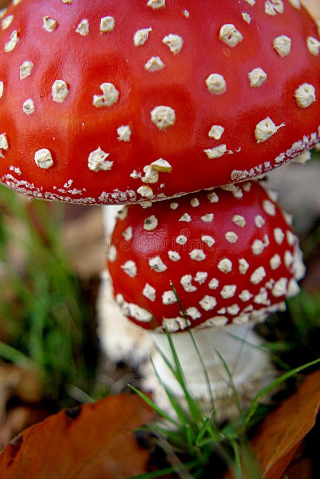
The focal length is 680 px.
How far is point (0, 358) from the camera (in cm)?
30.1
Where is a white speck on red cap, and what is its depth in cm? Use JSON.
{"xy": [266, 129], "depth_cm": 19.2}
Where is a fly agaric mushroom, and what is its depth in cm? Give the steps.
Pixel: (205, 275)
Edge pixels: (160, 400), (229, 186)
Size in the image = √((229 - 160)² + (400 - 186)²) = 225 px
Physical size ≈ 7.2 cm
Depth = focal length · physical size / size in the image = 680 · 7.2 / 225 = 21.8 cm
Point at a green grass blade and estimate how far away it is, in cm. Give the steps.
Pixel: (196, 348)
Edge pixels: (171, 282), (214, 410)
Size in the image = √((214 - 171)² + (410 - 282)²) = 135 px
Physical size ≈ 4.3 cm
Depth = focal length · physical size / size in the image = 680 · 4.3 / 135 = 21.7 cm
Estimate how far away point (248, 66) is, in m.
0.192
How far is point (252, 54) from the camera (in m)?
0.194
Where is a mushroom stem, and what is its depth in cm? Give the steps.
Pixel: (209, 365)
Edge pixels: (143, 371), (269, 358)
Size in the image = √((269 - 143)² + (371 - 358)²) = 127 px
Physical size ≈ 4.9 cm
Depth = focal length · physical size / size in the image = 680 · 4.9 / 127 = 26.2 cm
